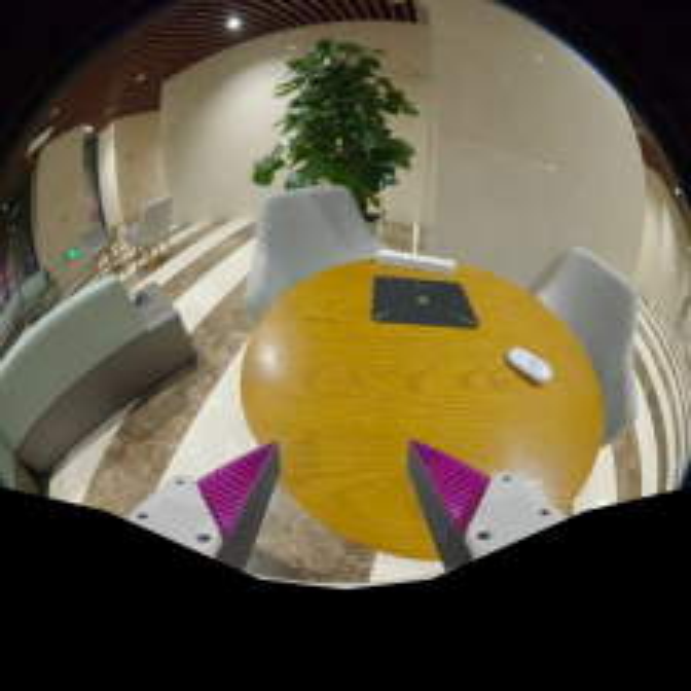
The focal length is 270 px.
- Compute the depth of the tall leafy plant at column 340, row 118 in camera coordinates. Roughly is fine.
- Its depth is about 1190 mm.
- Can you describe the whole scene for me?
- A gripper with magenta pads is held over a round wooden table in an indoor seating area. A dark mat and a couple of white objects sit on the table, with pale grey chairs around it. A tall leafy plant stands by the beige wall behind, and there is more seating off to the left.
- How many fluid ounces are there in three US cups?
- There are 24 US fluid ounces in three US cups.
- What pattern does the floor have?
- The floor has alternating pale and brown stripes.
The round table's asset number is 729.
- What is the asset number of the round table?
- The round table's asset number is 729.
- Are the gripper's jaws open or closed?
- The jaws are open, with a clear gap between them.
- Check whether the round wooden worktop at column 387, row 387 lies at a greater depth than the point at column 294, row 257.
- No
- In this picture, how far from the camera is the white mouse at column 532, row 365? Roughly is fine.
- 432 mm, roughly.
